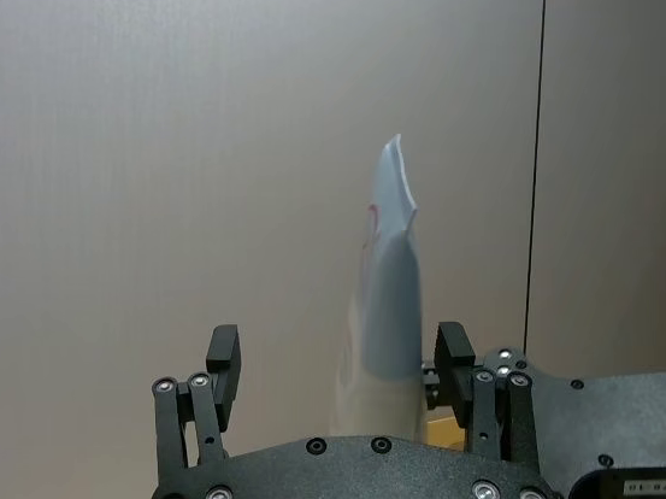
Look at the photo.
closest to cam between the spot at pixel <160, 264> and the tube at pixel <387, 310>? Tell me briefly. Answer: That would be the tube at pixel <387, 310>.
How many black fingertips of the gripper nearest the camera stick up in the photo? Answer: There are two black fingertips.
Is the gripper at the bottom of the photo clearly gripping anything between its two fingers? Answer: No, its fingers are wide open and it isn't clearly gripping anything.
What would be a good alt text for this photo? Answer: An open black robot gripper in front of a pale, upright, packet-like object, with a plain greyish panel behind.
